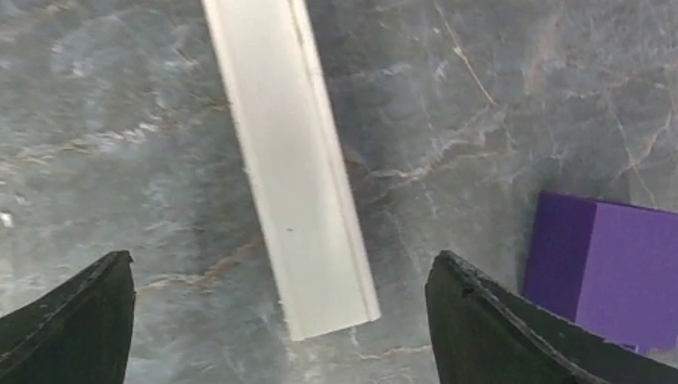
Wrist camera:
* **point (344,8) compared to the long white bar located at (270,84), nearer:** long white bar located at (270,84)
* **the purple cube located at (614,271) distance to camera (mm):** 181
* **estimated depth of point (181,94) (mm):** 186
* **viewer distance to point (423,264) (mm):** 205
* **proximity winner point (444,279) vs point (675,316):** point (444,279)
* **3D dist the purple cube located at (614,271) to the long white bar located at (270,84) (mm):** 106
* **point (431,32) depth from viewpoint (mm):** 198
